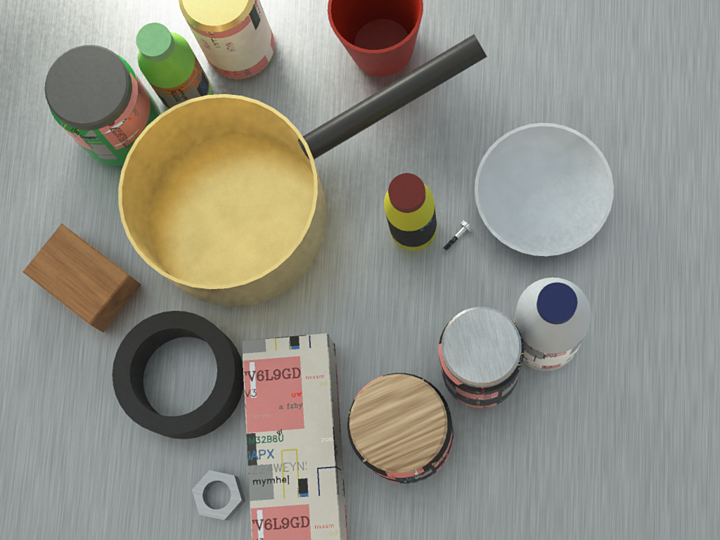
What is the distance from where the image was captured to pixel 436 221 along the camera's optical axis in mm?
1165

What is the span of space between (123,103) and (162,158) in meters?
0.087

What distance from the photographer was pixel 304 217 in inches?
47.11

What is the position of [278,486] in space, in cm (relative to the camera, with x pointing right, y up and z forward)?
(-6.7, -17.8, 108.7)

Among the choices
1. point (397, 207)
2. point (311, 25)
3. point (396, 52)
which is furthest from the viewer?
point (311, 25)

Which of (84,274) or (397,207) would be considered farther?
(84,274)

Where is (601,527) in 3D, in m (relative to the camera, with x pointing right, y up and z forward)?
(0.205, -0.218, 1.122)

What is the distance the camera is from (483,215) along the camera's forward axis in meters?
1.148

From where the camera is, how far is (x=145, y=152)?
1153mm

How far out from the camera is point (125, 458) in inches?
46.00

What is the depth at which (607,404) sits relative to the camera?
1.143 meters

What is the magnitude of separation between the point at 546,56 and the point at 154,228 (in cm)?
39.2

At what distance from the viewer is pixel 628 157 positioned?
1.187 meters

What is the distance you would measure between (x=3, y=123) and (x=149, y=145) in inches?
7.12

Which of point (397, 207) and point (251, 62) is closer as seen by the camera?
point (397, 207)

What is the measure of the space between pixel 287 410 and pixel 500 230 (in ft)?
0.809

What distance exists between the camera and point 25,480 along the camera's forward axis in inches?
46.13

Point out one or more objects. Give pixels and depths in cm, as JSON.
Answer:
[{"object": "bottle", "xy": [552, 322], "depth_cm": 99.8}, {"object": "block", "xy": [81, 278], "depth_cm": 115.9}]
